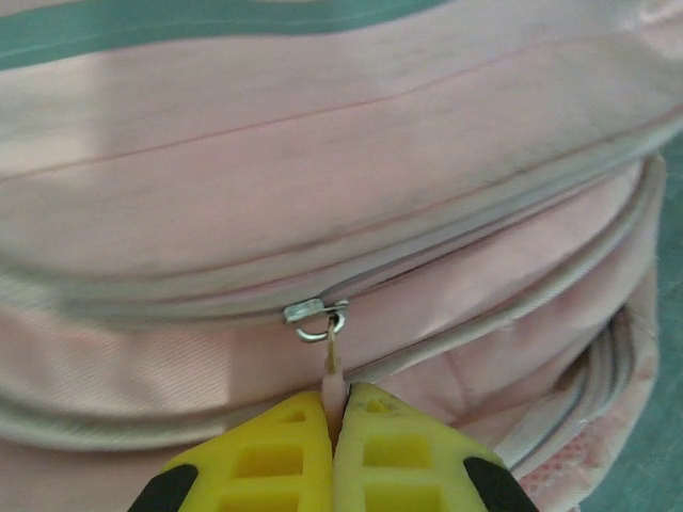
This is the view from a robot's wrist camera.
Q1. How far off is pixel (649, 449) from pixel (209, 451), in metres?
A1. Best guess: 0.23 m.

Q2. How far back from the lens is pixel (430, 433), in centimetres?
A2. Estimated at 7 cm.

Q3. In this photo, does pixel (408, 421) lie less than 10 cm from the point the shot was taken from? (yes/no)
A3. Yes.

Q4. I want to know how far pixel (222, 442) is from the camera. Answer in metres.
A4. 0.07 m or so.

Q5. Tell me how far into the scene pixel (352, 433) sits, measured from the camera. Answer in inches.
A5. It's roughly 3 in from the lens.

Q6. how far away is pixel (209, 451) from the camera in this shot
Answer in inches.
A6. The camera is 3 in from pixel (209, 451).

